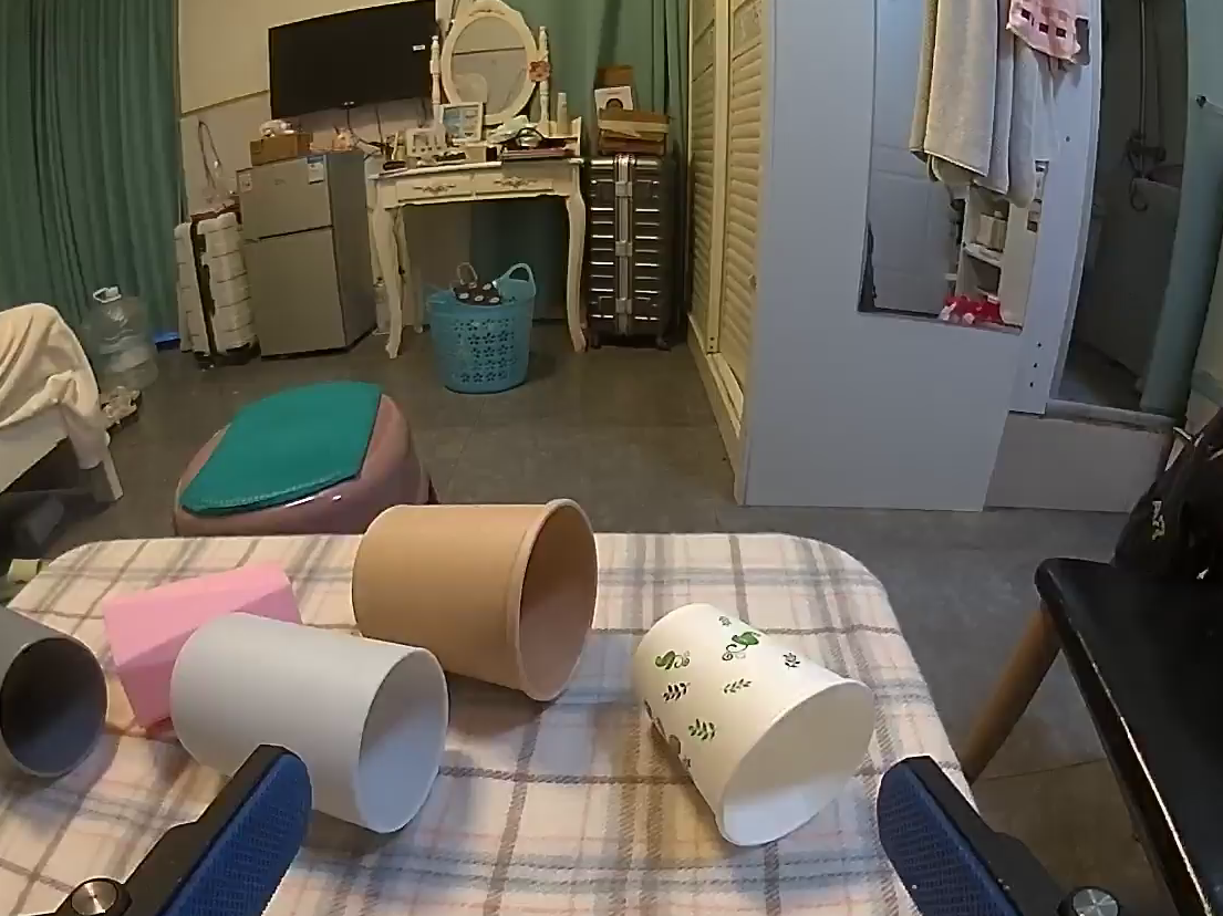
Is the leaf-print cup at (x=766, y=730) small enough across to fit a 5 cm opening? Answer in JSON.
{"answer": false}
